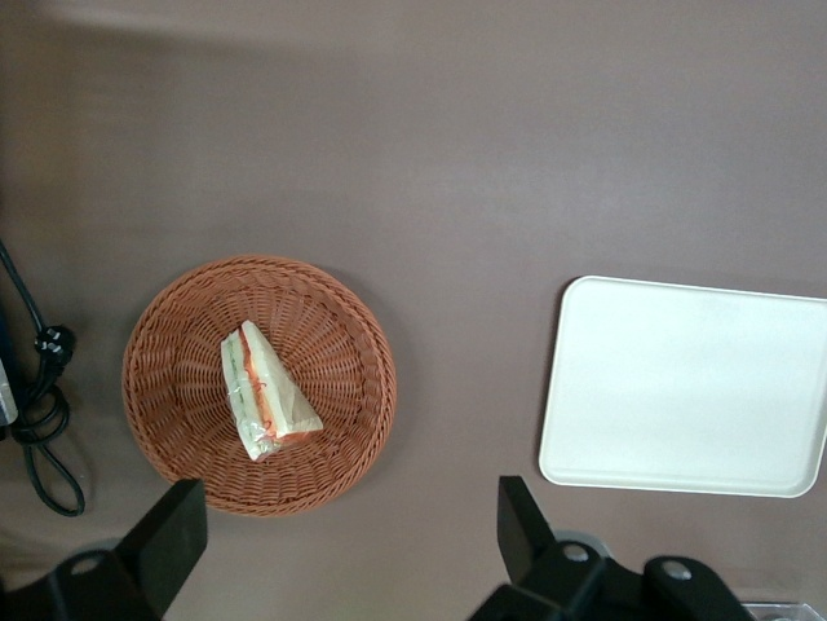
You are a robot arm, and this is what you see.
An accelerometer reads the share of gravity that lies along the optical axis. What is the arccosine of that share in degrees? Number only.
9
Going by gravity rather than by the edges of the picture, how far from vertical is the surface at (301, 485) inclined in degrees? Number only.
36
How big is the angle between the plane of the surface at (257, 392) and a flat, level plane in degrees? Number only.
41
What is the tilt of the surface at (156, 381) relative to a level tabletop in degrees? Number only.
60
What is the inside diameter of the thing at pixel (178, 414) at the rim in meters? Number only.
0.272
